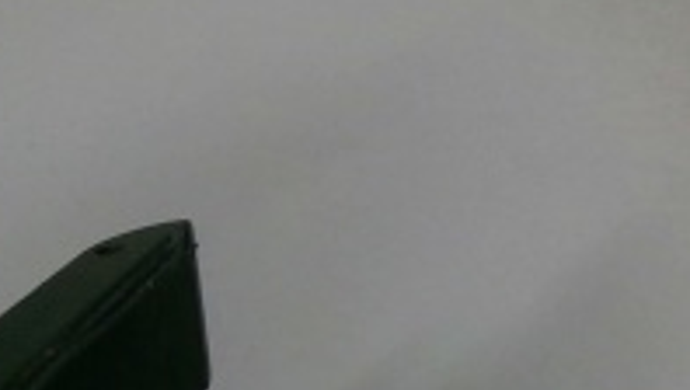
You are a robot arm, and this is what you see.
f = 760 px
Pixel column 123, row 248 nearer to the lens than pixel column 172, row 134?
a) Yes
b) No
=> a
Any idea how far pixel column 172, row 134 is from pixel column 92, row 339?
a) 179 mm
b) 105 mm
c) 306 mm
=> b
Estimate the camera's range to pixel column 47, row 141.
a) 249 mm
b) 172 mm
=> b
Need depth of pixel column 541, row 12 from the camera.
a) 714 mm
b) 194 mm
c) 462 mm
d) 299 mm
=> b
Tell me the distance from the viewpoint to pixel column 92, row 339.
a) 71 mm
b) 45 mm
=> a
Find the distance between pixel column 405, row 154 and the camera.
a) 81 mm
b) 40 mm
c) 166 mm
d) 340 mm
=> c
does pixel column 684, row 141 exceed 300 mm in distance from the camera
a) Yes
b) No
=> b
